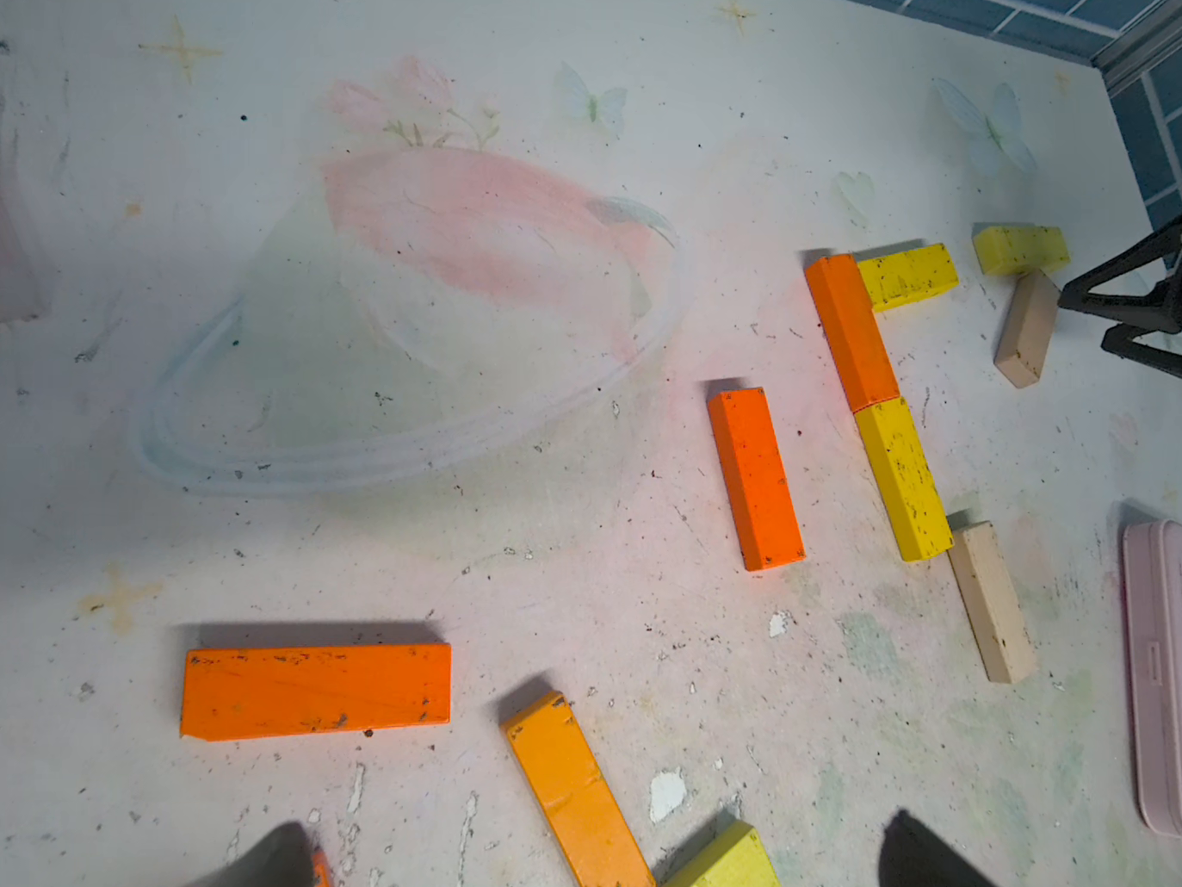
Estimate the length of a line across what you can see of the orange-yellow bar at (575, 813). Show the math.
Actual size ~ 2.8 cm
Endpoints: (550, 826), (612, 795)
Apparent size = sqrt((612 - 550)**2 + (826 - 795)**2) = 69 px
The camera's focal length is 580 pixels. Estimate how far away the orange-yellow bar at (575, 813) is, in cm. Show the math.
Distance = focal length * actual size / apparent size = 580 * 2.8 / 69 = 23.5 cm
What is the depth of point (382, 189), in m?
0.27
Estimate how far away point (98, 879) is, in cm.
18.9
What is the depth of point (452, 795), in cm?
23.3
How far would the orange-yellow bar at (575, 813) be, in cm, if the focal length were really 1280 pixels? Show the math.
Distance = focal length * actual size / apparent size = 1280 * 2.8 / 69 = 51.9 cm
